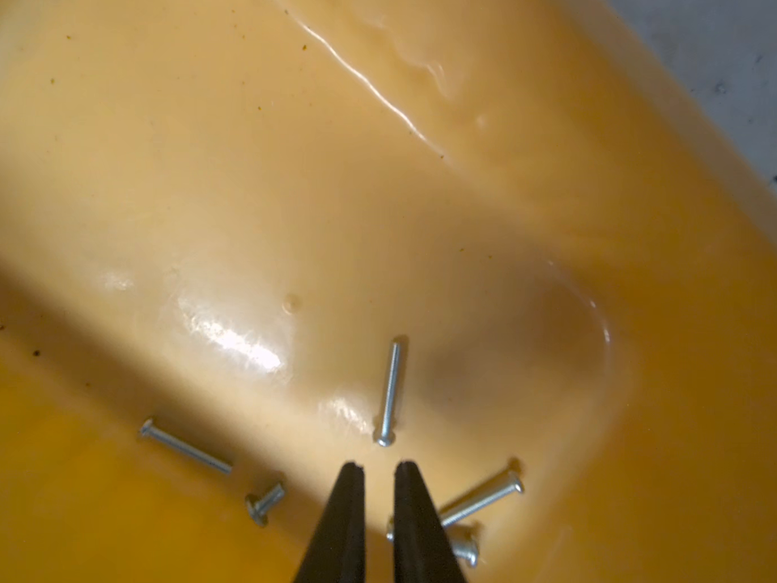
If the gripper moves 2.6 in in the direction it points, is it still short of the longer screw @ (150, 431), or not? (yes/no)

no

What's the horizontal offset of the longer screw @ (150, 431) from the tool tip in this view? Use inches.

left 2.8 in

